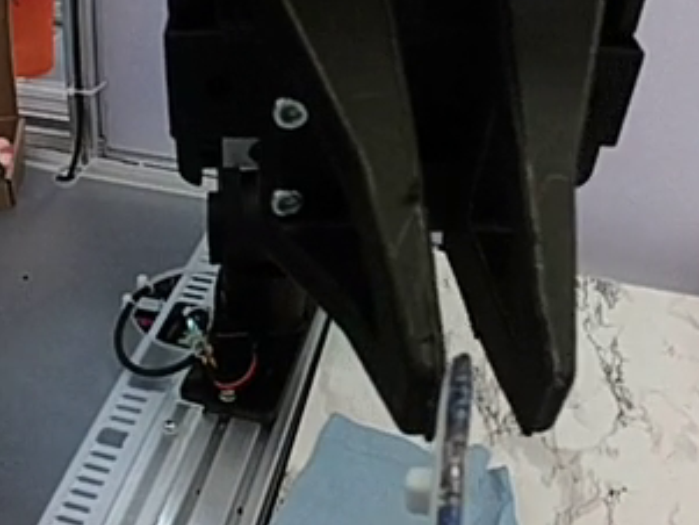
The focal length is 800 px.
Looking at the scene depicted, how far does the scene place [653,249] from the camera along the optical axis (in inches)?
30.15

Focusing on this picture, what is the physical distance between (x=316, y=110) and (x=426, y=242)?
28 mm

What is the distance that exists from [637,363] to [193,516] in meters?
0.37

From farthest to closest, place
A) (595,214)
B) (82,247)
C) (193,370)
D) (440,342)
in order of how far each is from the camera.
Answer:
1. (595,214)
2. (82,247)
3. (193,370)
4. (440,342)

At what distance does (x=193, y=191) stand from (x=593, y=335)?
393 millimetres

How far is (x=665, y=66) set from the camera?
65.7cm

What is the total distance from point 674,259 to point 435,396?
73.5 cm

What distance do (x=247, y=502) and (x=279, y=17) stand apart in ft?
1.31

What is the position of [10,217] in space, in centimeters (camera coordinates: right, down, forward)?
(-31.6, -4.1, 70.1)

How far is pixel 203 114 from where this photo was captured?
0.554 feet

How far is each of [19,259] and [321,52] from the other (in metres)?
0.60

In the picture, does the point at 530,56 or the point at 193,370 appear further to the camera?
the point at 193,370

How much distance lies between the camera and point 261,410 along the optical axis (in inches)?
20.89

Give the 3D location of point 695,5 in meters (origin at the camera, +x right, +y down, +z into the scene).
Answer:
(0.296, -0.222, 0.621)

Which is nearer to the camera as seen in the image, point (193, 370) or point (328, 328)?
point (193, 370)

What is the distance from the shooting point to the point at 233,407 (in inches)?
20.85

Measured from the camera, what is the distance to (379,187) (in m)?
0.11

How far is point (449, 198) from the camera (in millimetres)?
172

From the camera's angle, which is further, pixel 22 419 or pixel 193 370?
pixel 193 370

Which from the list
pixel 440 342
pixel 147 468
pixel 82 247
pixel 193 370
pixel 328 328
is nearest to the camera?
pixel 440 342

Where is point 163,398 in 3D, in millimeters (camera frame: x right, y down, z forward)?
(-129, 94, 542)

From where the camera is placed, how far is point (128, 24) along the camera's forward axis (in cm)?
72.1

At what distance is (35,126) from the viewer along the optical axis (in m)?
0.84
